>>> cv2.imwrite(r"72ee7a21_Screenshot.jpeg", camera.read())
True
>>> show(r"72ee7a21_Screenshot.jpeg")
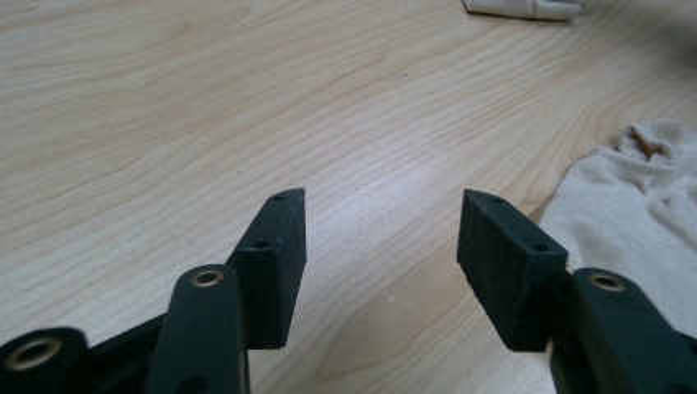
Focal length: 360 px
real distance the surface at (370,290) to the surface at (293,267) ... 6.5 cm
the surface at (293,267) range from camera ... 8.7 cm
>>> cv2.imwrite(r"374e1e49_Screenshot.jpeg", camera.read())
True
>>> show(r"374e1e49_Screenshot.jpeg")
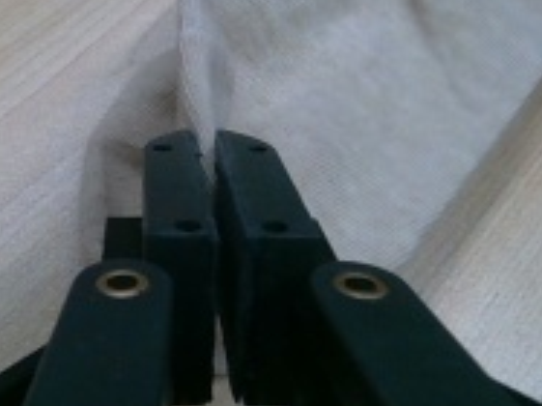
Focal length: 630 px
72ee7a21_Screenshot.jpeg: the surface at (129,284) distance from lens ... 13.5 cm
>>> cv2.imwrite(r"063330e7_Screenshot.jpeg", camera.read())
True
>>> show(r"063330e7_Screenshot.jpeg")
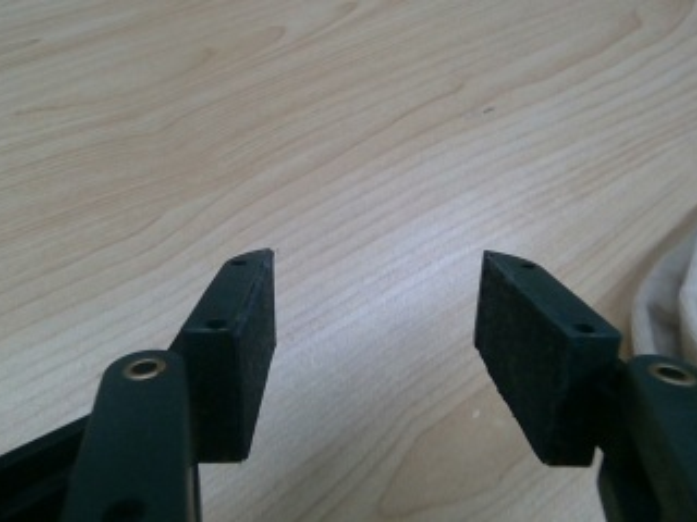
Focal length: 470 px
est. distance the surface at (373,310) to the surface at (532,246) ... 6.7 cm
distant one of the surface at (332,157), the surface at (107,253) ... The surface at (332,157)
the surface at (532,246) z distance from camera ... 18.0 cm
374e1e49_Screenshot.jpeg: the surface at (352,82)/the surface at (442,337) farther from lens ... The surface at (352,82)
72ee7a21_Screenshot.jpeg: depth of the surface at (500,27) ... 27.2 cm
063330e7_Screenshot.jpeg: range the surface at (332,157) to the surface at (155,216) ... 7.6 cm
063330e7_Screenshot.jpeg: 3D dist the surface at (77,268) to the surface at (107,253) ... 1.1 cm
